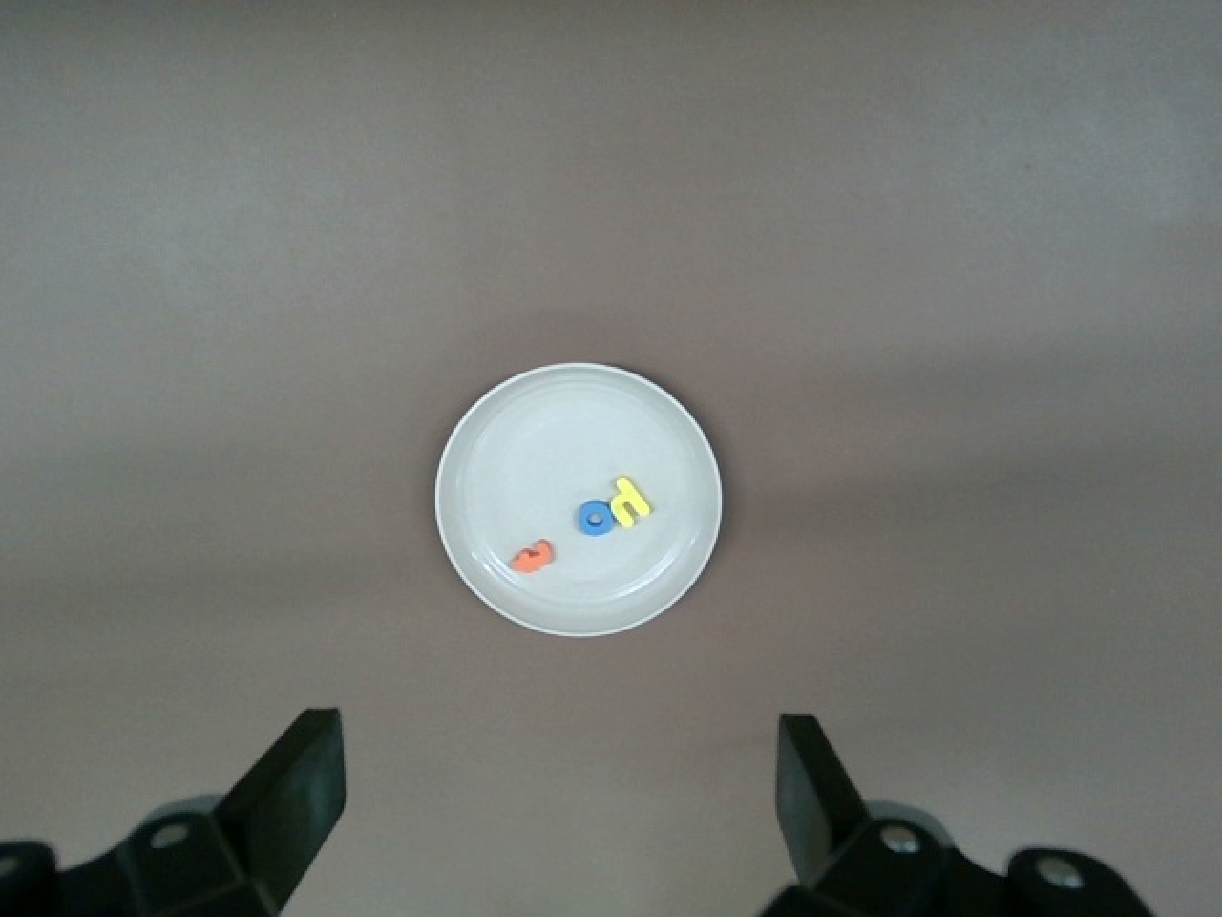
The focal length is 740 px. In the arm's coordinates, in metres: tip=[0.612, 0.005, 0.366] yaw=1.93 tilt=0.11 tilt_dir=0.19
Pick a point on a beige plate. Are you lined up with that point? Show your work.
Beige plate: pixel (482, 558)
Going straight down, the gripper lands at: (604, 432)
Error right in the image ~ -0.090 m
Error up in the image ~ -0.091 m
Image right, in the arm's axes = (cos(yaw), sin(yaw)) = (cos(1.93), sin(1.93)) = (-0.352, 0.936)
Image up, in the arm's axes = (-sin(yaw), cos(yaw)) = (-0.936, -0.352)
Move = error right * image right + error up * image up = -0.090 * (-0.352, 0.936) + (-0.091) * (-0.936, -0.352) = (0.117, -0.052) m
Goal = tip + move = (0.612, 0.005) + (0.117, -0.052) = (0.729, -0.047) m
Distance to move = sqrt(0.117**2 + (-0.052)**2) = 0.128 m
Lined up (within 0.02 m)? 0.128 >= 0.02, so no
